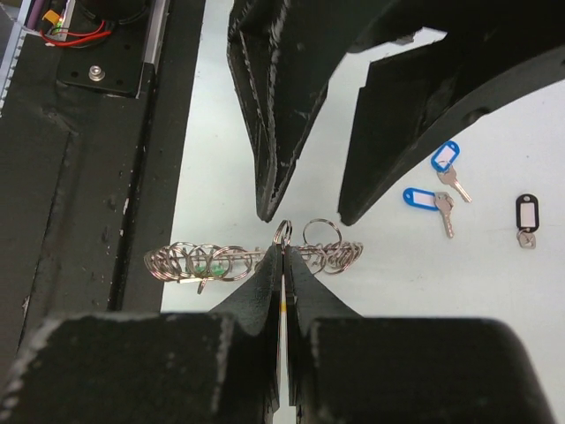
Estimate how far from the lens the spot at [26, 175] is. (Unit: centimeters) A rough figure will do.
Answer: 30
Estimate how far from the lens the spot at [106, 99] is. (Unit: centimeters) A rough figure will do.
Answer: 33
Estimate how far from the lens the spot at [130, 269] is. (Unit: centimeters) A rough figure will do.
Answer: 31
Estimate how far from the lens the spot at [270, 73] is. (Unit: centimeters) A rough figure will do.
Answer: 10
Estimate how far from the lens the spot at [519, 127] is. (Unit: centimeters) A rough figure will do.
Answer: 45
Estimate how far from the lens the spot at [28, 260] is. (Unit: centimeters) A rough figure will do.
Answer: 28
